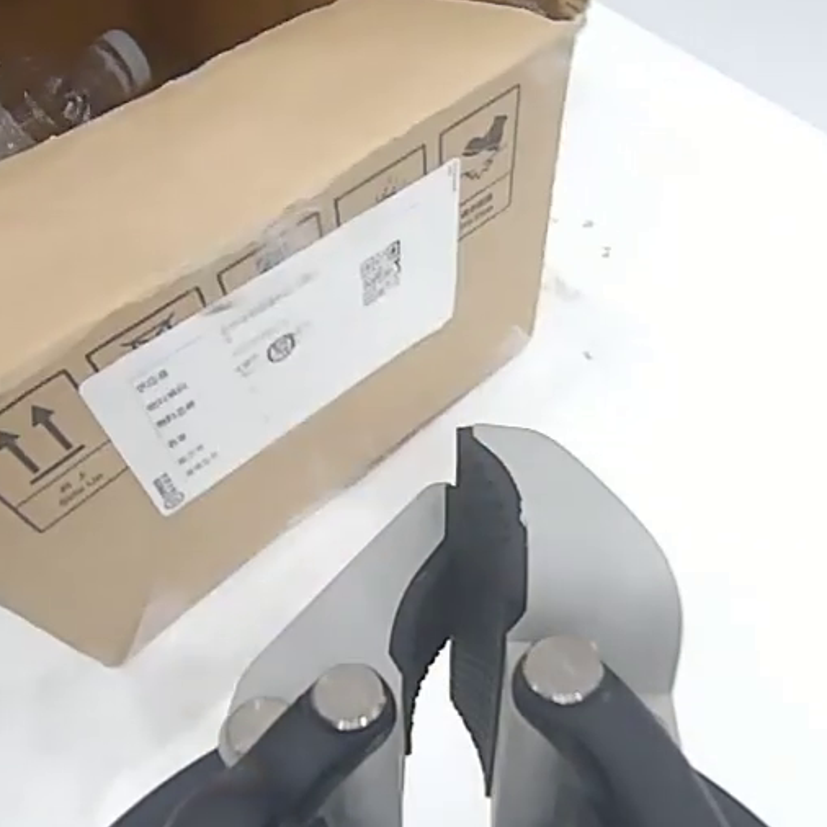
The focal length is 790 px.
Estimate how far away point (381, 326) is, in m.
0.270
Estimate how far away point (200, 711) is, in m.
0.305
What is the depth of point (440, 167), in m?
0.230
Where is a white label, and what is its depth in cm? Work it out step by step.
Location: (288, 342)
Opposite edges: (119, 453), (456, 228)
Size in pixels = √((456 − 119)² + (453 − 228)²) = 405 px
True size ≈ 12.7 cm
Depth = focal length × true size / size in pixels = 790 × 12.7 / 405 = 24.8 cm
